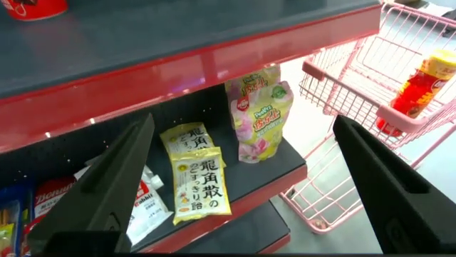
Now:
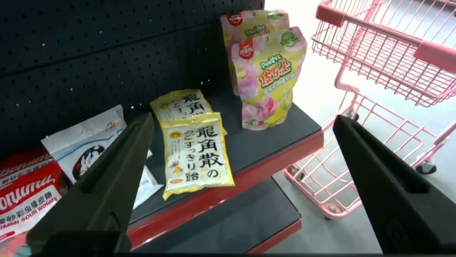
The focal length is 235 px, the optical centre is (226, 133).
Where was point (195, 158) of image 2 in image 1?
[199, 189]
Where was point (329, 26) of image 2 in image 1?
[313, 78]
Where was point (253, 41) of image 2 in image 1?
[248, 95]
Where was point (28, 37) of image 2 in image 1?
hidden
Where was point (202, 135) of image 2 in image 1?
[205, 168]
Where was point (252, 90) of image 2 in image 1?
[247, 134]
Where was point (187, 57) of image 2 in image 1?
[193, 98]
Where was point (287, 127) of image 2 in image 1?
[276, 161]
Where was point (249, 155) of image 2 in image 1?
[243, 186]
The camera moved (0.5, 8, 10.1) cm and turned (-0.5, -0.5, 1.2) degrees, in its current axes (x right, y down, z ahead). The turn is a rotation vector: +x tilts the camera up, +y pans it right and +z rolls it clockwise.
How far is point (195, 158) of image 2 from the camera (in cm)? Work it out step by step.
Same point in image 1: (199, 189)
Lens distortion: small
Corrected for the turn = (199, 189) rotated by (0.5, 0.5, -1.2) degrees = (202, 187)
Disparity in y = 187 − 158 = 29 px
Pixels from centre = 187 − 133 = 54 px
Depth = (focal length × move down − pixels from centre × move ahead) ÷ disparity = (235 × 8 − 54 × 10.1) ÷ 29 = (1880 − 545.4) ÷ 29 = 1334.6 ÷ 29 = 46.0 cm
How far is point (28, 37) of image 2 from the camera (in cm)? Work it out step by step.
Same point in image 1: hidden, so can't triangulate
Estimated depth ≈ 40.4 cm
